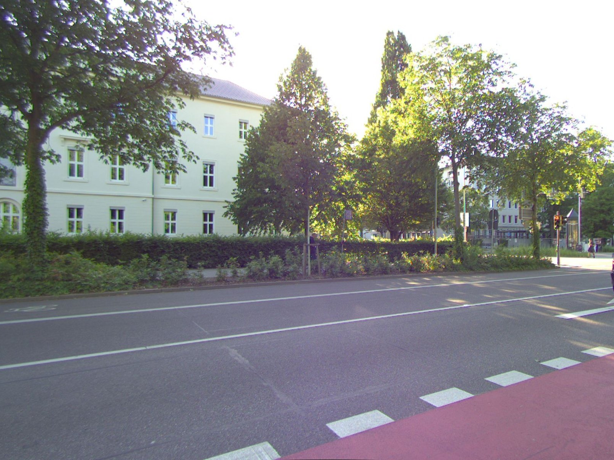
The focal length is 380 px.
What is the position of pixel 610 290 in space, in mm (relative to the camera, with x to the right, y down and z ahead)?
(8077, 1542, 9506)

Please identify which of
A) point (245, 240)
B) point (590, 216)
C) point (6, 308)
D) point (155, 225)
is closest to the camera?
point (6, 308)

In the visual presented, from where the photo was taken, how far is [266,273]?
14.0 metres

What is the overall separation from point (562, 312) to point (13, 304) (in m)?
11.7

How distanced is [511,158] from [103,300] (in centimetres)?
2070

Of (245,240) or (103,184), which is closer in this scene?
(245,240)

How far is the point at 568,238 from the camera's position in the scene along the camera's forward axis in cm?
4417

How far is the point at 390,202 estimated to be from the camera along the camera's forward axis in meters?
25.6

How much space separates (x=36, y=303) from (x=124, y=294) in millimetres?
1865

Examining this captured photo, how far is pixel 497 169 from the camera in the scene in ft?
66.4

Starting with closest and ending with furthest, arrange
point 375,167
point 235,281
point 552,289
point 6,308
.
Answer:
point 6,308, point 552,289, point 235,281, point 375,167

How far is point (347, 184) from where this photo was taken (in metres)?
22.2

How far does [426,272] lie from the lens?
1650cm

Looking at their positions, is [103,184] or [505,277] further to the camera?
[103,184]

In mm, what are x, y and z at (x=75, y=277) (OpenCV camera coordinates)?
(-6421, 1285, 10991)

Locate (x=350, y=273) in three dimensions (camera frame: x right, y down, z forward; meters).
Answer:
(1.73, 1.68, 14.95)

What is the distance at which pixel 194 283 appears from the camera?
11936mm

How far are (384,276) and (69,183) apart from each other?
24.8 m

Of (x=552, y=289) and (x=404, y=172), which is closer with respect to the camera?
(x=552, y=289)

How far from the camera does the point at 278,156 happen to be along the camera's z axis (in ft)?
49.7

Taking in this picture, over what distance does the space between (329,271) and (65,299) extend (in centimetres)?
849

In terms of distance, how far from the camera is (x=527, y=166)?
75.9 feet

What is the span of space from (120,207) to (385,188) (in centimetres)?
2023
